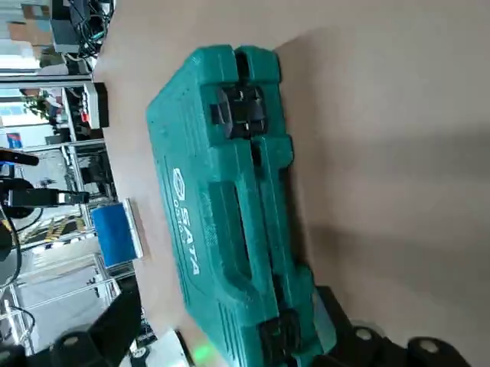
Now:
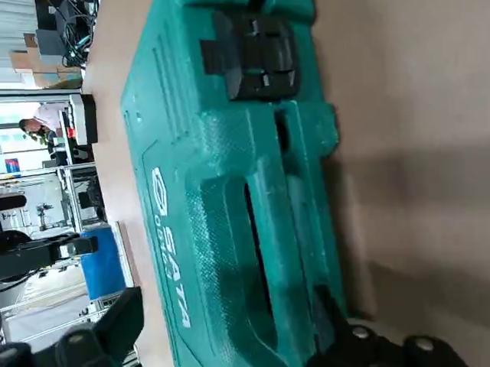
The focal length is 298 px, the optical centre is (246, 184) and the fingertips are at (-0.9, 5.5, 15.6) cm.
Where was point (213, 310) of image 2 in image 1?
[215, 259]
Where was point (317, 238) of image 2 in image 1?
[275, 216]
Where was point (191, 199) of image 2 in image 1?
[202, 192]
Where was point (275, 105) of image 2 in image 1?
[253, 138]
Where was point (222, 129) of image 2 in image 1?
[221, 156]
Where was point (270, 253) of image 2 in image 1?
[247, 224]
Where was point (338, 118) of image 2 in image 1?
[293, 144]
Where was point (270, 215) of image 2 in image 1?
[248, 203]
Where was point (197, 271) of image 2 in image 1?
[205, 236]
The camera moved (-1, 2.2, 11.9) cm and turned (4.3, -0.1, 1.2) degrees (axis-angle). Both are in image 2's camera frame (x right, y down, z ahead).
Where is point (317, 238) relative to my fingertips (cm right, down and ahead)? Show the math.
Match in image 1: (275, 216)
Lens distortion: small
Without the rotation = (275, 216) rotated by (-4.3, 0.1, -1.2) degrees = (277, 238)
Parallax in x = 277 − 317 = -40 px
Pixels from centre = 277 − 246 = 31 px
Depth = (focal length × move right − pixels from centre × move ahead) ÷ parallax = (298 × (-1) − 31 × 11.9) ÷ (-40) = (-298 − 368.9) ÷ (-40) = -666.9 ÷ (-40) = 16.7 cm
Right of the camera = (x − centre x) × depth ÷ focal length = (317 − 246) × 16.7 ÷ 298 = 4.0 cm
Down from the camera = (y − centre y) × depth ÷ focal length = (238 − 184) × 16.7 ÷ 298 = 3.0 cm
Offset = (right, down, depth) − fingertips = (4.0, 3.0, 16.7) − (-0.9, 5.5, 15.6) = (4.9, -2.5, 1.1) cm
If I closed now, would that point be between the fingertips? no
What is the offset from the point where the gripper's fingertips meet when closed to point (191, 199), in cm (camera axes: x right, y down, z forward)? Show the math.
Match in image 1: (202, 192)
Lens distortion: small
Without the rotation = (202, 192) rotated by (-4.3, 0.1, -1.2) degrees = (203, 215)
Parallax in y = 215 − 199 = 16 px
Pixels from centre = 215 − 184 = 31 px
Depth = (focal length × move down − pixels from centre × move ahead) ÷ parallax = (298 × 2.2 − 31 × 11.9) ÷ 16 = (655.6 − 368.9) ÷ 16 = 286.7 ÷ 16 = 17.9 cm
Right of the camera = (x − centre x) × depth ÷ focal length = (191 − 246) × 17.9 ÷ 298 = -3.3 cm
Down from the camera = (y − centre y) × depth ÷ focal length = (199 − 184) × 17.9 ÷ 298 = 0.9 cm
Offset = (right, down, depth) − fingertips = (-3.3, 0.9, 17.9) − (-0.9, 5.5, 15.6) = (-2.4, -4.6, 2.3) cm
If I closed now, would that point be between the fingertips? no
